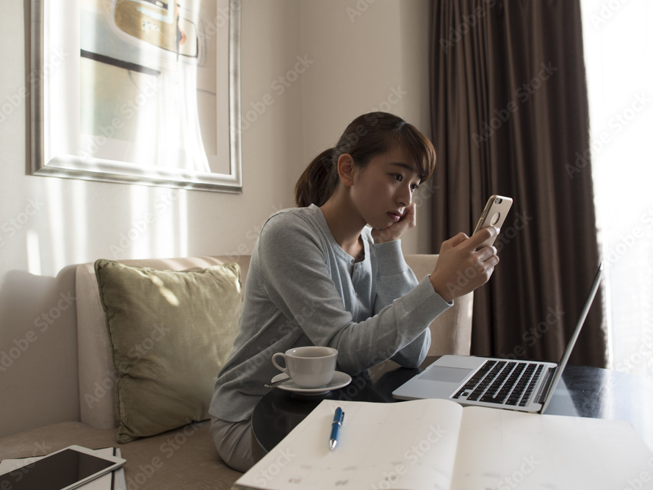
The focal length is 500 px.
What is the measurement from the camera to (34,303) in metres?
1.39

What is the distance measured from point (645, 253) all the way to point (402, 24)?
1.39 metres

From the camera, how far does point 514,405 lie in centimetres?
71

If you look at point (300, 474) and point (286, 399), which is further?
point (286, 399)

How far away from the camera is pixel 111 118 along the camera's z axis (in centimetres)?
160

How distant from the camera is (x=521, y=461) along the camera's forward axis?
0.51 metres

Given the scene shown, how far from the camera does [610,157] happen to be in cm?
193

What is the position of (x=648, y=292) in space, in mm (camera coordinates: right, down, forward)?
(1180, 175, 1851)

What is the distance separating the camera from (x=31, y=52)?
1407 mm

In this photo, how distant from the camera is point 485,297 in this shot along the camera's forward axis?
2125 millimetres

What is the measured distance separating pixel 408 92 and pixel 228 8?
87 centimetres

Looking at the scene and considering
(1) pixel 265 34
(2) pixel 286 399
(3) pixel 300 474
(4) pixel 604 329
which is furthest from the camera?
(1) pixel 265 34

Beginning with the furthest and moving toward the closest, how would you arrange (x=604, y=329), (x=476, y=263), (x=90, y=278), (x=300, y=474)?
1. (x=604, y=329)
2. (x=90, y=278)
3. (x=476, y=263)
4. (x=300, y=474)

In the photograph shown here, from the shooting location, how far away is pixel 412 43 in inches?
91.4

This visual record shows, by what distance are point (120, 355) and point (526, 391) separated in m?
1.02

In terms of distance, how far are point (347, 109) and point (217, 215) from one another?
895 mm

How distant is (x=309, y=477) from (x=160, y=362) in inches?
38.1

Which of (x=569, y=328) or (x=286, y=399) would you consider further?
(x=569, y=328)

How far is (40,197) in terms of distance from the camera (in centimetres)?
142

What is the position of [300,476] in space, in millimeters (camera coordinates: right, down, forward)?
(-25, 224, 479)

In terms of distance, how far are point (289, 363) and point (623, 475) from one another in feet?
1.55

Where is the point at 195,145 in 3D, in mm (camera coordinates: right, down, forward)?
(-504, -385, 1897)

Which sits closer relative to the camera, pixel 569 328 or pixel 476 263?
pixel 476 263
